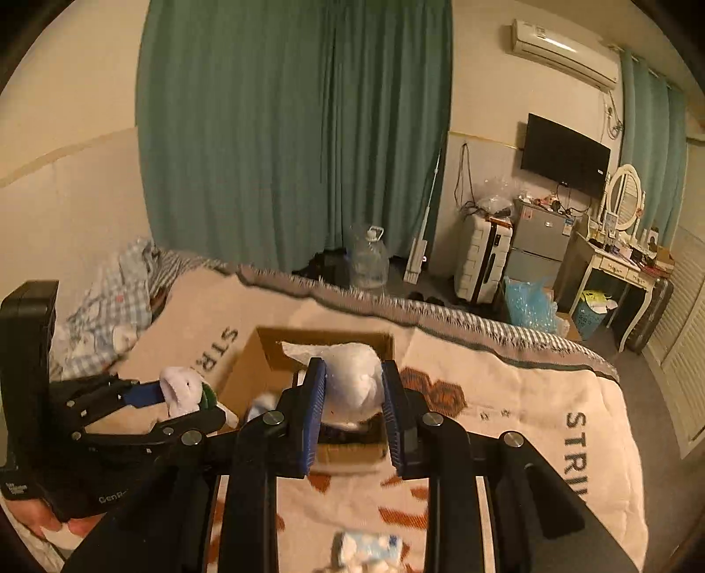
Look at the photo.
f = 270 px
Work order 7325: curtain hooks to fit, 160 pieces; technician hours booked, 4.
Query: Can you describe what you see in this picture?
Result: A gripper holds a white, plastic-looking bundle over an open cardboard box on a bed, in a room with green curtains, a wall-mounted TV and a dressing table.
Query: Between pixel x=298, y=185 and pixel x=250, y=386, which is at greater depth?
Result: pixel x=298, y=185
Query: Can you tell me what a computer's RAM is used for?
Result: It temporarily holds the data and programs the computer is currently using.
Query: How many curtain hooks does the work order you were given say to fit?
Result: 160 pieces
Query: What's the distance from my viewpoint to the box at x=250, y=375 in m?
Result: Depth: 0.40m.
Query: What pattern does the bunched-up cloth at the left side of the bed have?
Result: It has a checked pattern.
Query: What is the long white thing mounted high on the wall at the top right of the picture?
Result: It's an air conditioner.
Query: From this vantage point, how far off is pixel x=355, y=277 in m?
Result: It's 1.81m away.
